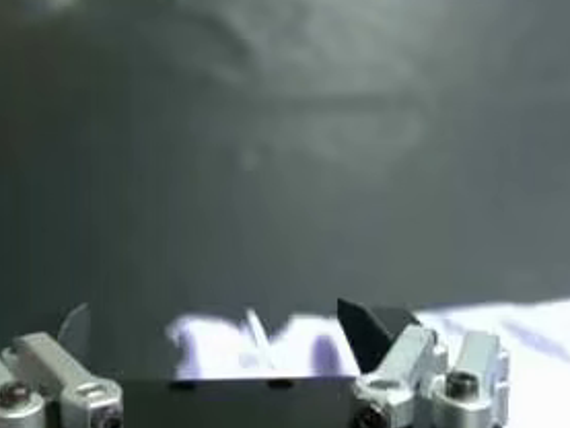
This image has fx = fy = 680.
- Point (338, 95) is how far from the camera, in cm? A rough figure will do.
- 40 centimetres
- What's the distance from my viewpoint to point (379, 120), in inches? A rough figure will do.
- 15 inches
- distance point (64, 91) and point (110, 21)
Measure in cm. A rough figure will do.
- 9 centimetres
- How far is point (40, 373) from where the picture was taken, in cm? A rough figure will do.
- 18 centimetres
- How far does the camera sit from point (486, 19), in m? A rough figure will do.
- 0.48 metres
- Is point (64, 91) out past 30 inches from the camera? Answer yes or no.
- No
